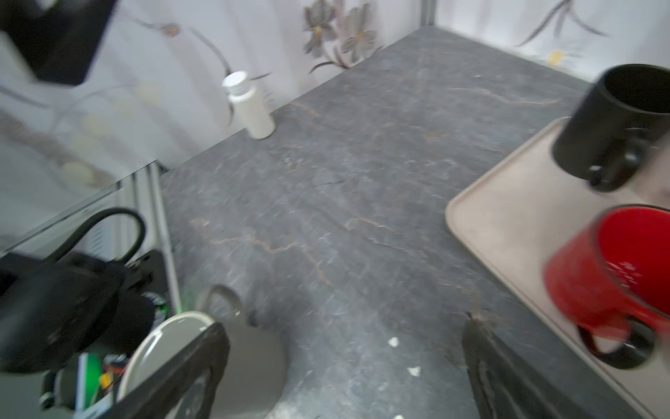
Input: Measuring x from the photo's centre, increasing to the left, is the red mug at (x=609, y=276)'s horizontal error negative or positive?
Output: Negative
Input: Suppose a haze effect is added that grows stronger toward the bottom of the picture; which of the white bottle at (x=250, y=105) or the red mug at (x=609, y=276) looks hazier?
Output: The red mug
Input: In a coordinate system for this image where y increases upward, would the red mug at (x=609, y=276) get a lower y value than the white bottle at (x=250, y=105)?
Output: Yes
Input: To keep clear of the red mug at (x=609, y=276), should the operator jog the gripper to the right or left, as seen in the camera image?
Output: Left
